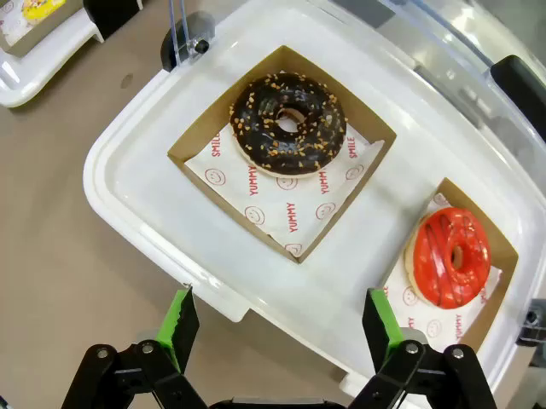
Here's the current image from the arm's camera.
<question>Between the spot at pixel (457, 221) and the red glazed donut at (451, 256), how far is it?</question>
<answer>about 3 centimeters</answer>
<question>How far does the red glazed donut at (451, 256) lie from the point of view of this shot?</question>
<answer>about 24 centimeters</answer>
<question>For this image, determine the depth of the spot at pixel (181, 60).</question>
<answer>about 22 centimeters</answer>
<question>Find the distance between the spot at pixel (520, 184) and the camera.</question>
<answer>about 29 centimeters</answer>
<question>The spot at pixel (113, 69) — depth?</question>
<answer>about 26 centimeters</answer>
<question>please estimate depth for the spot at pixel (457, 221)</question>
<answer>about 23 centimeters</answer>
